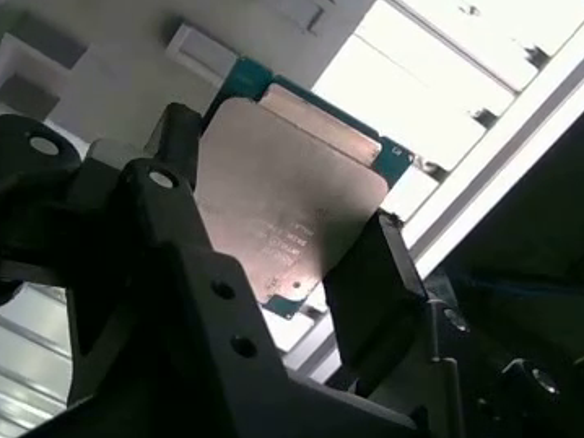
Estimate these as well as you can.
**I want to know how far pixel (309, 69) is from the camera.
(A) 52.8 centimeters
(B) 33.6 centimeters
(C) 13.6 centimeters
(D) 21.3 centimeters**
B

**Who is nearer to the camera, the cpu at (285, 205) or pixel (13, 311)?
(A) pixel (13, 311)
(B) the cpu at (285, 205)**
B

**What's the z-distance of pixel (436, 305) from the camera?
(A) 12.4 centimeters
(B) 17.3 centimeters**
A

**What is the distance between the camera and pixel (212, 401)?
(A) 3.1 centimeters
(B) 6.7 centimeters
(C) 14.4 centimeters**
B

**Measure the straight-line distance from pixel (441, 8) to the cpu at (285, 205).
(A) 23.1 centimeters
(B) 10.7 centimeters
(C) 50.0 centimeters**
A

**quick check: pixel (262, 175) or pixel (441, 8) closer to cam?
(A) pixel (262, 175)
(B) pixel (441, 8)**
A

**Along the viewing direction, how far away is pixel (324, 168)?
(A) 4.6 centimeters
(B) 8.0 centimeters
(C) 13.9 centimeters
(D) 24.0 centimeters**
C

